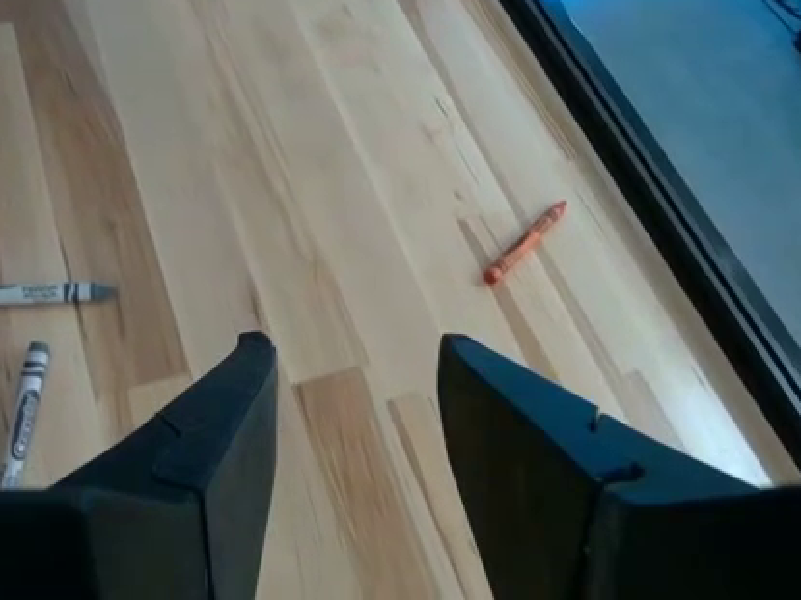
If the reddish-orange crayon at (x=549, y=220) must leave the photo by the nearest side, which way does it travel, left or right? right
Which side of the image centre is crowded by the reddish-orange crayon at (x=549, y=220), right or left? right
